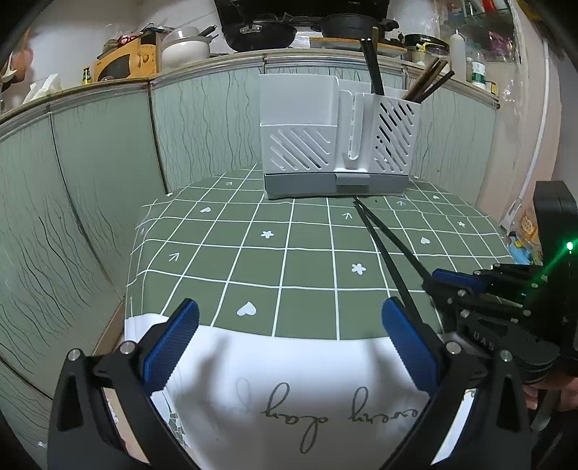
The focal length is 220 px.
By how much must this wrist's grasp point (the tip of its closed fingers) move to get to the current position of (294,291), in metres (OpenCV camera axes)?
(0.005, 0.010, 0.057)

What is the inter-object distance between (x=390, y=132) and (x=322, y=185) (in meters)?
0.132

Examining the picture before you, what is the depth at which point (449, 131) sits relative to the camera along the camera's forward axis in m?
0.555

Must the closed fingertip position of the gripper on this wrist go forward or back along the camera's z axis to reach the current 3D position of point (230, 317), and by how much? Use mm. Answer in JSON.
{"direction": "forward", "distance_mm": 34}

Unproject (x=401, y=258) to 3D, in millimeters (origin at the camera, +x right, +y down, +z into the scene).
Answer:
(120, 20, 215)

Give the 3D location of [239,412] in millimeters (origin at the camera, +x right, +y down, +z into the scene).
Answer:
(-29, 102, 100)

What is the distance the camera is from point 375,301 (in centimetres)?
17.4

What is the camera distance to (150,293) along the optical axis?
17.8 cm

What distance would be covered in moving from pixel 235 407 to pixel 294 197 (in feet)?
0.916

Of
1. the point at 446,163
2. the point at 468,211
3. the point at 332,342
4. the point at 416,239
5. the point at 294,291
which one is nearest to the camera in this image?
the point at 332,342

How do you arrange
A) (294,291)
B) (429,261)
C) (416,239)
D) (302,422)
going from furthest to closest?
(416,239), (429,261), (294,291), (302,422)

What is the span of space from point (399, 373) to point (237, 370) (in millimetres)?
111

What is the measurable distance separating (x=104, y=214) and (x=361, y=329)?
0.720m

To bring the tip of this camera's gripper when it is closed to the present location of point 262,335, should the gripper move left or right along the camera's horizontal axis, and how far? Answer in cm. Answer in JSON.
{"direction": "left", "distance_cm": 1.9}

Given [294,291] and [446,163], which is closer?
[294,291]

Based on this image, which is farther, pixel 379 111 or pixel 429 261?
pixel 379 111

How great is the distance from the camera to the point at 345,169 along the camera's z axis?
1.018 ft

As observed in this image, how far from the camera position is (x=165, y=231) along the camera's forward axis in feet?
0.843

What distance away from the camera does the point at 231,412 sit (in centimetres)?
10.0

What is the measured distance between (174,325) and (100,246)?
0.656 metres

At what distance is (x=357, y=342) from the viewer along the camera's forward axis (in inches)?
5.70

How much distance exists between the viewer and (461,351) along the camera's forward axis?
0.056 metres

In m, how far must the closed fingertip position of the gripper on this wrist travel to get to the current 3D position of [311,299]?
0.055

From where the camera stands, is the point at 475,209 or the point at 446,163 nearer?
the point at 475,209

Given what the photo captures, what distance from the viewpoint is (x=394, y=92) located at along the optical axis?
0.294m

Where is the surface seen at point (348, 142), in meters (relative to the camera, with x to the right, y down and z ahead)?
(0.084, -0.137, 0.285)

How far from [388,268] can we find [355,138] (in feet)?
0.616
